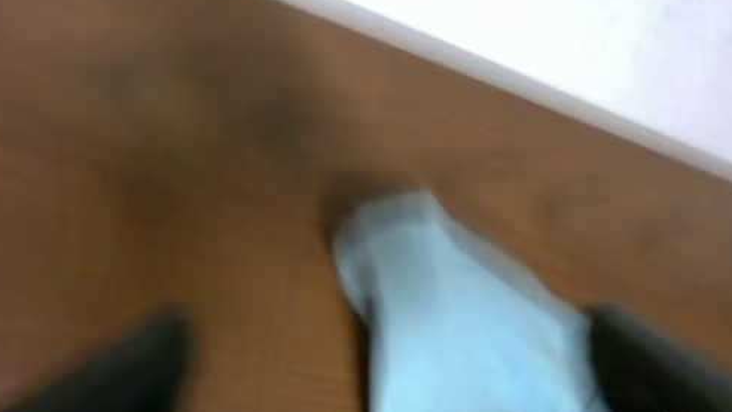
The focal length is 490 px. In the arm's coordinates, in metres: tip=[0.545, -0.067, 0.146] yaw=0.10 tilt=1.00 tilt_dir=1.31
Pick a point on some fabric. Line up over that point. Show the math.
Fabric: at (478, 339)
Where the gripper would land: (218, 356)
Offset right in the image ≈ 0.146 m
Offset up in the image ≈ 0.013 m
Image right, in the arm's axes = (cos(yaw), sin(yaw)) = (cos(0.10), sin(0.10)) = (0.995, 0.100)
Image up, in the arm's axes = (-sin(yaw), cos(yaw)) = (-0.100, 0.995)
Move = offset right · image right + offset up · image up = 0.146 · (0.995, 0.100) + 0.013 · (-0.100, 0.995) = (0.144, 0.028) m
Target = tip + move = (0.545, -0.067) + (0.144, 0.028) = (0.689, -0.039) m
Length of the move = √(0.144² + 0.028²) = 0.147 m
Lined up before moving (within 0.02 m)? 0.147 ≥ 0.02, so no
